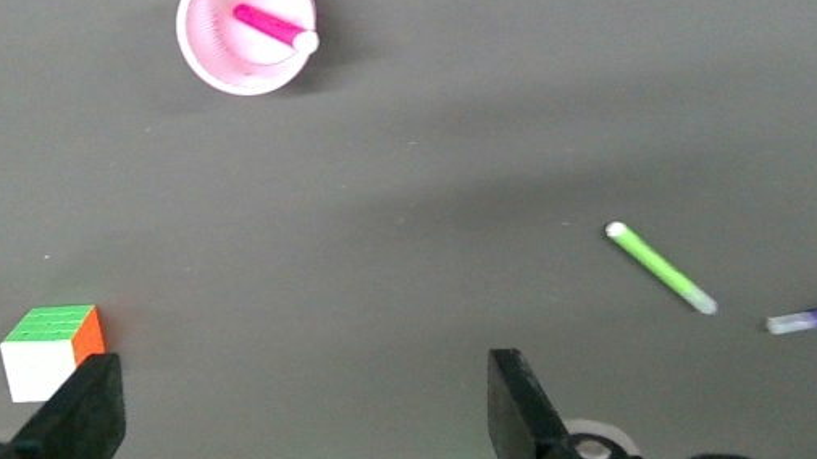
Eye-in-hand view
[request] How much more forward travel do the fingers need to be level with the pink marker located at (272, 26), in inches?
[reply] roughly 12.2 in
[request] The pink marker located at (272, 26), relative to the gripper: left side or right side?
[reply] left
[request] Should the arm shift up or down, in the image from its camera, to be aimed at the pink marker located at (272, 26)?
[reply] up
